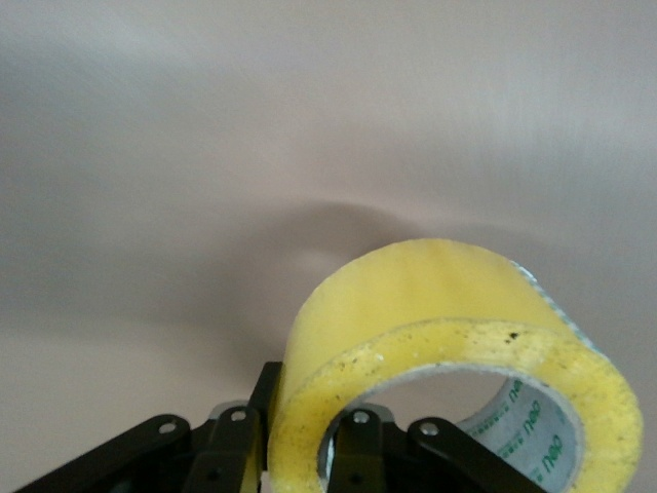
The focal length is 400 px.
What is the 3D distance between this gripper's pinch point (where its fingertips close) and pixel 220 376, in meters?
0.079

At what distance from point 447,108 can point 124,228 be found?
0.163 m

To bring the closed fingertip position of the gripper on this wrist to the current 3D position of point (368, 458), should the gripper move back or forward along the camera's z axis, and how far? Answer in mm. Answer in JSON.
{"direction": "back", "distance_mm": 72}

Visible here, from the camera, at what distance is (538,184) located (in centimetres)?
19.2

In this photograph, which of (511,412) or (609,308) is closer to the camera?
(511,412)

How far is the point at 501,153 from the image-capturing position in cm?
18.7

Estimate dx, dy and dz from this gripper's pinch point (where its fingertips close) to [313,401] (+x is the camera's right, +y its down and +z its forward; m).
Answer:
(0.005, -0.020, -0.053)

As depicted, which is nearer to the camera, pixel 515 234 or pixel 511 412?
pixel 511 412

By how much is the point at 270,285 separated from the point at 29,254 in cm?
12.0

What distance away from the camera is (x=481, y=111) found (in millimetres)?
180

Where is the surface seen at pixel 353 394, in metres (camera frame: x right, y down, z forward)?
(0.006, 0.040, 0.109)

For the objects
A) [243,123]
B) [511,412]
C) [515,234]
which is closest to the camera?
[511,412]

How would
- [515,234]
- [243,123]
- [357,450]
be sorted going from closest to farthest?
[357,450] → [243,123] → [515,234]

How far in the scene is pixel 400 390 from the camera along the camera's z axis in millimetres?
231

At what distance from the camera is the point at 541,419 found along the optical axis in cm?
13.7

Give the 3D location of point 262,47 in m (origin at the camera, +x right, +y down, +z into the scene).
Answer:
(-0.030, -0.087, 0.169)

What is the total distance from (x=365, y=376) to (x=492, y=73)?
0.477 feet

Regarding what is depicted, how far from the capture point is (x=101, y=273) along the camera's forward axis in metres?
0.201

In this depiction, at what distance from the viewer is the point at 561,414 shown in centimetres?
11.8

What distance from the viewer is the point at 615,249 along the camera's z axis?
204 mm

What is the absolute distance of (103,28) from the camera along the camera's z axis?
16.5 centimetres

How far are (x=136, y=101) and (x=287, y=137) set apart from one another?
0.068 m

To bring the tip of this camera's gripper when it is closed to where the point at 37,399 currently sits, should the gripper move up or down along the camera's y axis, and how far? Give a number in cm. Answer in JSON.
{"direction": "down", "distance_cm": 2.2}

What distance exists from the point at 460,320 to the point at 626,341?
0.612 ft

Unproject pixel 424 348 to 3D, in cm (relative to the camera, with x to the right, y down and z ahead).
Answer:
(2.4, 2.5, 10.2)

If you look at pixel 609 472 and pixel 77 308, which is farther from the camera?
pixel 77 308

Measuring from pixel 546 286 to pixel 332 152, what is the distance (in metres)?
0.134
